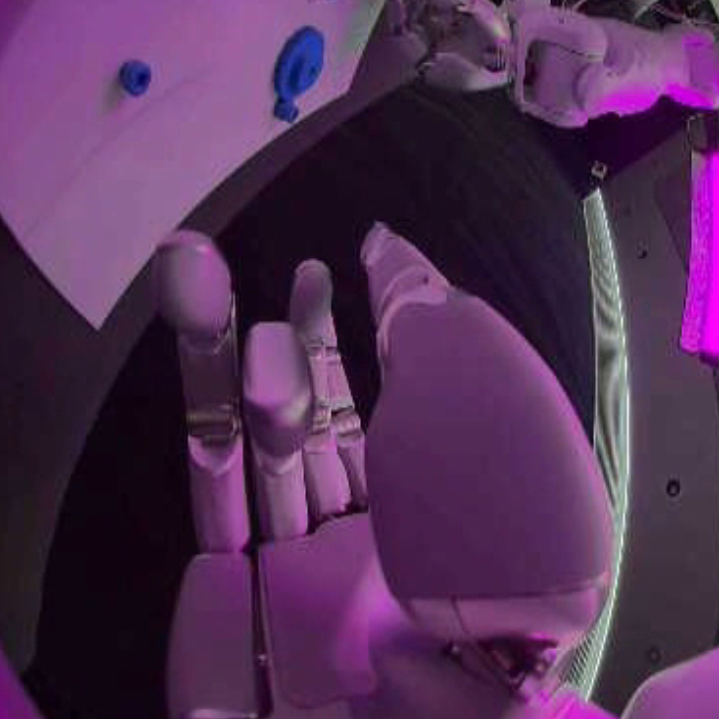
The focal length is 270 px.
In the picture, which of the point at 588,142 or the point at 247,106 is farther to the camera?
the point at 588,142

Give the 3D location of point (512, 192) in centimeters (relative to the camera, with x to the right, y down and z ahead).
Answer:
(83.1, -75.1, 119.6)

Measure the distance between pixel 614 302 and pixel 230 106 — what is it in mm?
2038

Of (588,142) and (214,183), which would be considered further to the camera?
(588,142)

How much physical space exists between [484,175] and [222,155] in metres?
1.33

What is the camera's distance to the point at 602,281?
1329mm

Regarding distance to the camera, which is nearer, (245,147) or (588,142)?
(245,147)

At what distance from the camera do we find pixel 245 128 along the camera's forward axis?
0.20 metres

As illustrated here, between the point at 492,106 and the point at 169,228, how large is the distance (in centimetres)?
209.3

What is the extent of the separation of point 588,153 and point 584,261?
0.99 m

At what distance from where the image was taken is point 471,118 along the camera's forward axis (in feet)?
3.94

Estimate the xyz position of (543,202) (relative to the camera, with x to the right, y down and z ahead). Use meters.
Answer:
(1.193, -0.841, 1.350)

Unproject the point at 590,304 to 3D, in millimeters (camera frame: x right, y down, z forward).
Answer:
(1579, -307, 1358)

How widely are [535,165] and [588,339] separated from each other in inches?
42.28

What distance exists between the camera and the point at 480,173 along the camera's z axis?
110.4 cm

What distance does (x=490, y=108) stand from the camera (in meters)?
1.35

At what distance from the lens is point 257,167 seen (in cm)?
28.7

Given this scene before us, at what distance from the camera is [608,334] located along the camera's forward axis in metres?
1.17

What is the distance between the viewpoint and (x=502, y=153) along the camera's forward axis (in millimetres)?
1255

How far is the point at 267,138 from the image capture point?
9.56 inches

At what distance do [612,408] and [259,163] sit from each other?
1.69 m
